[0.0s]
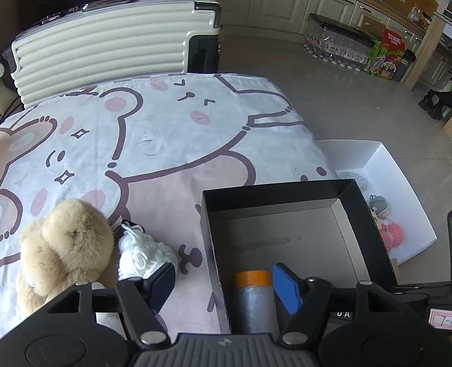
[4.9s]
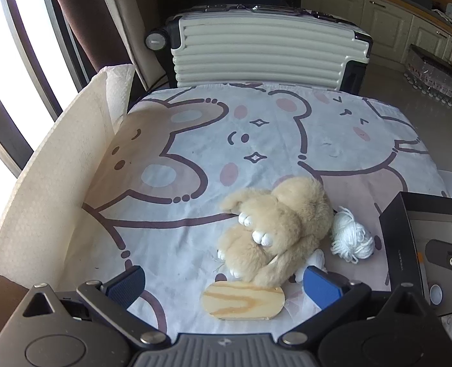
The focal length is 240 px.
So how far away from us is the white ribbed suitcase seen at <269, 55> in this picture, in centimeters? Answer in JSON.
{"value_cm": 50.1}
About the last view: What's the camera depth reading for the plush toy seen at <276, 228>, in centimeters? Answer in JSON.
{"value_cm": 24.4}
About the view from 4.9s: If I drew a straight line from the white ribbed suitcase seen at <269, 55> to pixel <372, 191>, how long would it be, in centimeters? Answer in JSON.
{"value_cm": 37.5}
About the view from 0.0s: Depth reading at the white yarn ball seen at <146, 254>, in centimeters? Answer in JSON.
{"value_cm": 21.5}
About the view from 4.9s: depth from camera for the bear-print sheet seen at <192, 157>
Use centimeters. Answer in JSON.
{"value_cm": 41.2}
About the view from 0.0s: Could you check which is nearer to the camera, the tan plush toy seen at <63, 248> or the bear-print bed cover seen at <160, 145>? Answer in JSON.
{"value": "tan plush toy"}
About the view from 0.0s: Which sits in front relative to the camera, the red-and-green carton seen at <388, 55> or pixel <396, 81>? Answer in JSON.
{"value": "red-and-green carton seen at <388, 55>"}
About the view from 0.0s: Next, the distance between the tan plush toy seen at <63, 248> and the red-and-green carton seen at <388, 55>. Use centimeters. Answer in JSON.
{"value_cm": 181.4}
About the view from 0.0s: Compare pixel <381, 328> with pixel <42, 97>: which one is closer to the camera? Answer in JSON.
{"value": "pixel <381, 328>"}
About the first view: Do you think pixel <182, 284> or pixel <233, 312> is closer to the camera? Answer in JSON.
{"value": "pixel <233, 312>"}
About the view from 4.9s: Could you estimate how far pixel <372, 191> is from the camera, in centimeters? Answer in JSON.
{"value_cm": 35.2}
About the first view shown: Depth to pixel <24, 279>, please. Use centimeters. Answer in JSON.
{"value_cm": 17.2}
